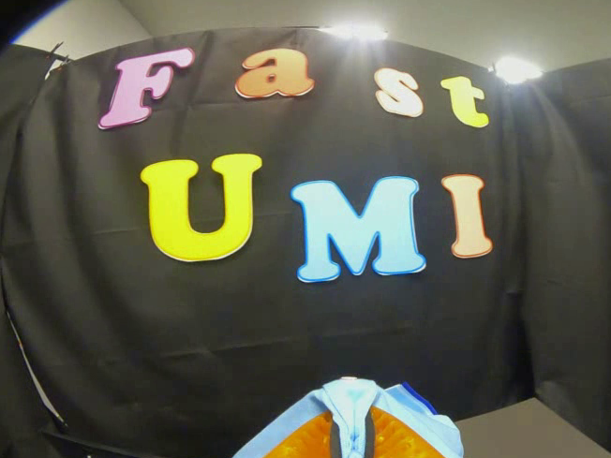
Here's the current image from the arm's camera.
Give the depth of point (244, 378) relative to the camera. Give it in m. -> 0.761 m
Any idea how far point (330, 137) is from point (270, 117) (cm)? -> 18.9 cm
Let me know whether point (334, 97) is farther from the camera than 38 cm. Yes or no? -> yes
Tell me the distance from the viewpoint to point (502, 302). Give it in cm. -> 90.1 cm
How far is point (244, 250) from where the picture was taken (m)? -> 0.814 m
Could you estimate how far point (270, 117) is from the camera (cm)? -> 84.8 cm
